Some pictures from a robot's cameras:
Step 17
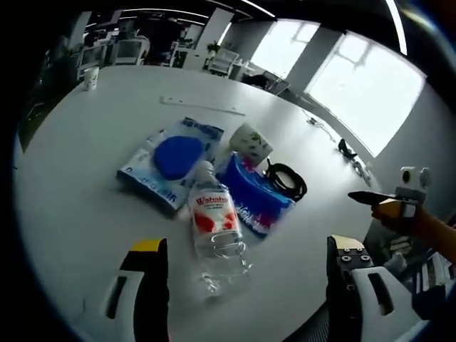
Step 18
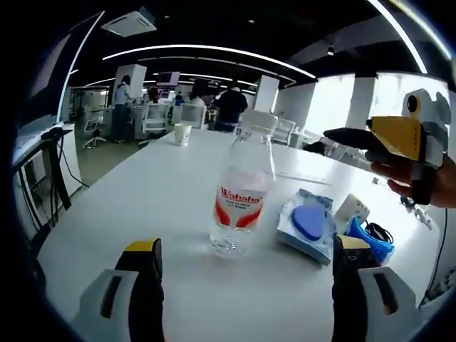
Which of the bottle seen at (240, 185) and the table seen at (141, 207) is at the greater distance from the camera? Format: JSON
{"result": "table"}
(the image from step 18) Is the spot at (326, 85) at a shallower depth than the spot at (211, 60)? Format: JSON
{"result": true}
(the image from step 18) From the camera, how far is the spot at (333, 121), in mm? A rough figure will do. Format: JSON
{"result_mm": 3054}
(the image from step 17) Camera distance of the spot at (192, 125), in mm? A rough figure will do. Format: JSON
{"result_mm": 307}
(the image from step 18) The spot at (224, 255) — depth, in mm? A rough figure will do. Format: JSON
{"result_mm": 179}
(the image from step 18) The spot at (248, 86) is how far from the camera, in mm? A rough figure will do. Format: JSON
{"result_mm": 5364}
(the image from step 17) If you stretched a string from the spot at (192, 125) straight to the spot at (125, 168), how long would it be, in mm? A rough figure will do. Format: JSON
{"result_mm": 182}
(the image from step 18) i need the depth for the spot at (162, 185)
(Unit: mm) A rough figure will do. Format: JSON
{"result_mm": 295}
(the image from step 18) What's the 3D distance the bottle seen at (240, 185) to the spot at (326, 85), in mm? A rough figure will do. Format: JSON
{"result_mm": 4707}
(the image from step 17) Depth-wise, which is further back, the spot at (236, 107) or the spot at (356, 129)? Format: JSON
{"result": "spot at (356, 129)"}
